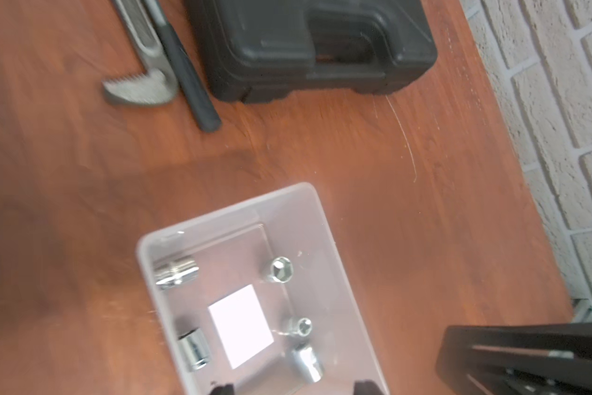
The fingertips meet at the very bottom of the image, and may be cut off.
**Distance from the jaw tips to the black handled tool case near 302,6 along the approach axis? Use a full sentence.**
The forward distance from the fingertips along the approach axis to the black handled tool case near 302,6 is 224 millimetres.

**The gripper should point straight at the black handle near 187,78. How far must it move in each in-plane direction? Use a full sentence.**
In the wrist camera view, aligning the jaws with the black handle near 187,78 takes a move of 86 millimetres to the left and 64 millimetres up.

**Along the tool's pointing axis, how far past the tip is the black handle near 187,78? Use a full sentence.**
Projected onto the approach axis, the distance from the fingertips to the black handle near 187,78 comes to 199 millimetres.

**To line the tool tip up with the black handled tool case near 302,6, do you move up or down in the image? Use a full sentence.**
To point right at the black handled tool case near 302,6, the image-frame shift for the gripper is up.

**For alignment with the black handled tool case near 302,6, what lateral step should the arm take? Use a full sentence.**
Lining my fingers up with the black handled tool case near 302,6 takes a sideways move of 4 millimetres to the right.

